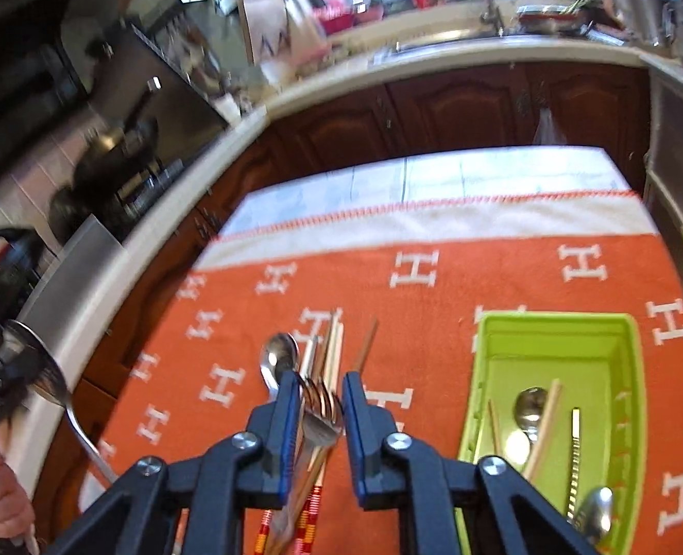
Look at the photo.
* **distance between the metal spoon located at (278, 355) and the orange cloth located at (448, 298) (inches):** 6.6
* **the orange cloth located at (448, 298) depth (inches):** 10.8
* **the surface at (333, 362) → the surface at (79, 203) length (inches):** 30.7
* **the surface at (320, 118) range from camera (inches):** 31.6
